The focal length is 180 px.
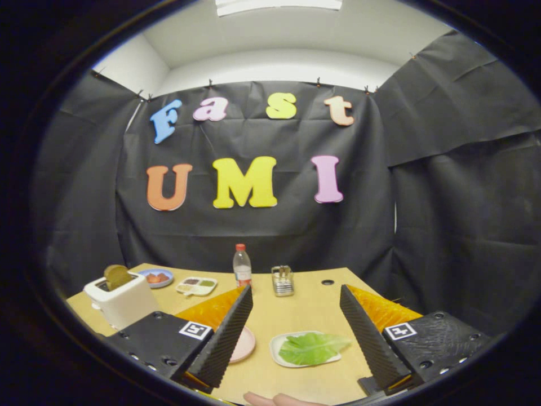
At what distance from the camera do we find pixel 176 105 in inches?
39.99

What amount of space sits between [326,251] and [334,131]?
32.62 inches

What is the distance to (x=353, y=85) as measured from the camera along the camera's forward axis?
980mm

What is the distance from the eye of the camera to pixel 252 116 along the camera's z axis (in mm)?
1010

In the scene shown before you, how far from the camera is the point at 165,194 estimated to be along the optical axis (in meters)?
0.979

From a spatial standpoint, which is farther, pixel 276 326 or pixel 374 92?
pixel 374 92

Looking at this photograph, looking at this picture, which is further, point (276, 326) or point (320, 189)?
point (320, 189)

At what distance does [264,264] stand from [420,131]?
1188 mm

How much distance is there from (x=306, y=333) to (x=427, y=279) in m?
0.726

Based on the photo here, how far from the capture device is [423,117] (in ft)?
1.877

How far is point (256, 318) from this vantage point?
43.9cm

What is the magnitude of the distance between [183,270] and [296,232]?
68.3cm

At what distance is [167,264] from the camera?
92.5 cm

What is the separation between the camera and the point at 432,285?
51.9 cm

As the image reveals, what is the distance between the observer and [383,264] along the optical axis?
0.880 m

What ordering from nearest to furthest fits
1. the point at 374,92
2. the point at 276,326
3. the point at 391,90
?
the point at 276,326 → the point at 391,90 → the point at 374,92

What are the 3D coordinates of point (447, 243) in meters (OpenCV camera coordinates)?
(0.764, 0.205, 0.489)

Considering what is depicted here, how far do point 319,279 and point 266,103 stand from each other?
119.0 centimetres

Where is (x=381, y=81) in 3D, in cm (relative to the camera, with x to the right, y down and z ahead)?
(84.0, -120.0, 95.2)

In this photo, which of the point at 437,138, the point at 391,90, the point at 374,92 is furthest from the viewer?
the point at 374,92

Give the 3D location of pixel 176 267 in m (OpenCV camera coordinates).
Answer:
(-0.590, 0.427, 0.928)

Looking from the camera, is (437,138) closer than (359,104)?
Yes

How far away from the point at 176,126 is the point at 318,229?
1206 mm
